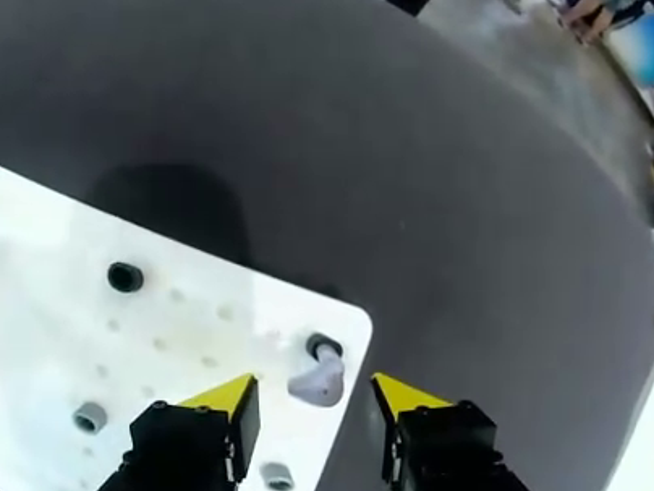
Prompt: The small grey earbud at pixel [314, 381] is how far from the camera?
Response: It's about 99 mm away.

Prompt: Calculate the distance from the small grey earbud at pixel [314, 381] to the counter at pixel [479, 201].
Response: Roughly 123 mm.

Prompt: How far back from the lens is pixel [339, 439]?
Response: Depth: 129 mm.

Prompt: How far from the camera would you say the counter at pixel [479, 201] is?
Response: About 163 mm.

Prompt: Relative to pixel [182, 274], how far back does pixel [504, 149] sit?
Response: Pixel [504, 149] sits 57 mm further back.

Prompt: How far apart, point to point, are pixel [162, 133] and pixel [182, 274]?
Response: Approximately 59 mm.

